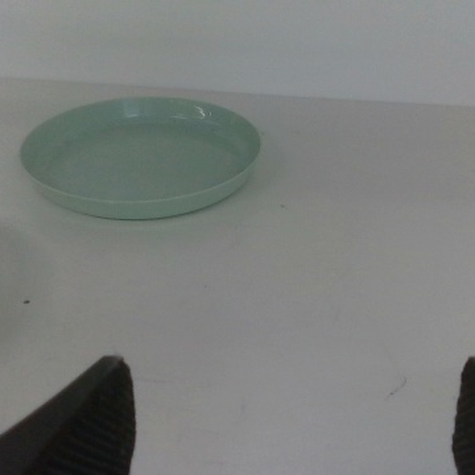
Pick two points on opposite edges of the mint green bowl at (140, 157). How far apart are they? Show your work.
Physical size ≈ 17.6 cm
Edge pixels: (21, 158), (255, 158)
Size in pixels = 255 - 21 = 234 px
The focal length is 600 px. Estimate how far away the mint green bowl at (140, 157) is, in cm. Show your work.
Depth = focal length × physical size / size in pixels = 600 × 17.6 / 234 = 45.1 cm
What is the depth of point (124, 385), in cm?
10.8
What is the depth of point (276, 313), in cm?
34.4
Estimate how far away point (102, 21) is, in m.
0.589
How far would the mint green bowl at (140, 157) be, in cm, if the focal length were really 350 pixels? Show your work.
Depth = focal length × physical size / size in pixels = 350 × 17.6 / 234 = 26.3 cm
